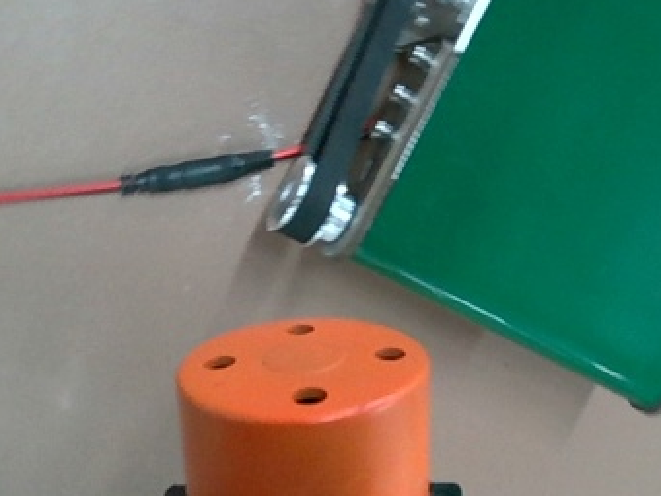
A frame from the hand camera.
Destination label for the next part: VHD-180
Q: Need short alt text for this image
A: Orange cylinder in front of a green conveyor with a red wire beside it.
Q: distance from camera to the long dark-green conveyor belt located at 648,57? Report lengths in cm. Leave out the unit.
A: 27.4
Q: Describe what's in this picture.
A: An orange cylindrical part with holes in its top sits at the bottom of the view, with a green conveyor belt, a black drive belt and a red wire on a plain surface behind it.
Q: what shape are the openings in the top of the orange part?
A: Round holes
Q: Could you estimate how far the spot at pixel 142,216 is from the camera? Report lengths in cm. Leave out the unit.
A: 30.0
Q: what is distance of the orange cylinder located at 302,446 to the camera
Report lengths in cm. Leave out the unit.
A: 11.7
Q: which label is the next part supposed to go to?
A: The next part goes to VHD-180.
